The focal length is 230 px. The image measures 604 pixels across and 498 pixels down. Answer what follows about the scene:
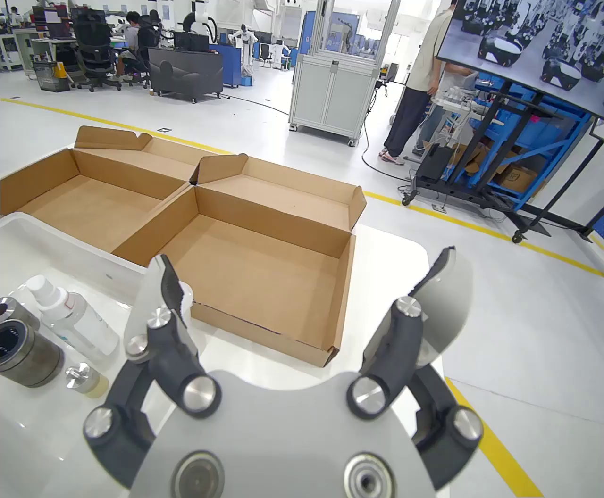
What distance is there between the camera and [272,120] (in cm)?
291.6

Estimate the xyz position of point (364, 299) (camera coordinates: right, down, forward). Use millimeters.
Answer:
(121, 105, 388)

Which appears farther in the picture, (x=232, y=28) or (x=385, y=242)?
(x=232, y=28)

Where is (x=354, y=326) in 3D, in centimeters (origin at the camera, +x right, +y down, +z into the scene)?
(9.2, 13.6, 34.7)

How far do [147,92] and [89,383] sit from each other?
424.3 cm

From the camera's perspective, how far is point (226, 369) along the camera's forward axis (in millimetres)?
279

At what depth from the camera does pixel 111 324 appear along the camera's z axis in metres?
0.295

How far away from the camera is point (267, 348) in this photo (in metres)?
0.302

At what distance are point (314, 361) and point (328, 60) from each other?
269.1 cm

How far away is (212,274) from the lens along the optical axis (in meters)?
0.372

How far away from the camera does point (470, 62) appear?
4.788 ft

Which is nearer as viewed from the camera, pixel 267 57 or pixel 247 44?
pixel 247 44

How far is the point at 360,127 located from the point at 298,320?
8.594ft

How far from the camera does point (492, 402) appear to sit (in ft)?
2.602

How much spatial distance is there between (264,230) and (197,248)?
129 mm

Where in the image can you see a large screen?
(529, 47)

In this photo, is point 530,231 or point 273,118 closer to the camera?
point 530,231

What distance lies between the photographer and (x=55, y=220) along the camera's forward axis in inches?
15.66
